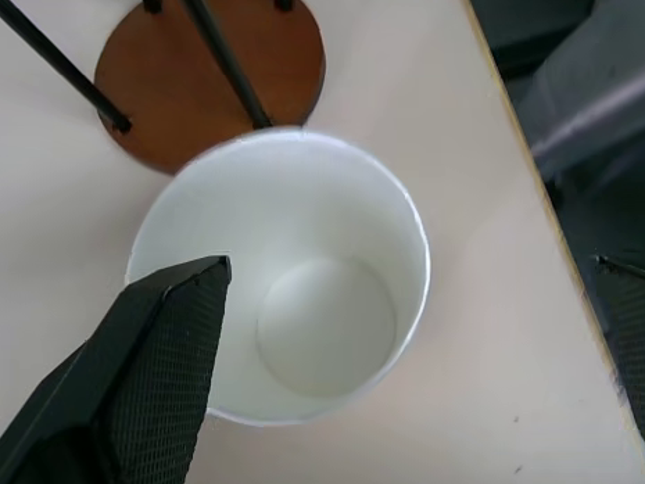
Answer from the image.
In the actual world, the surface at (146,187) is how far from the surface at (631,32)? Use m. 0.38m.
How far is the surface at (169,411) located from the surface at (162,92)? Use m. 0.20m.
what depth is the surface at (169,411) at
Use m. 0.08m.
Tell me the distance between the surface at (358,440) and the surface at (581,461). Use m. 0.08m.
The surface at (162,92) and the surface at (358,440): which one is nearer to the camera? The surface at (358,440).
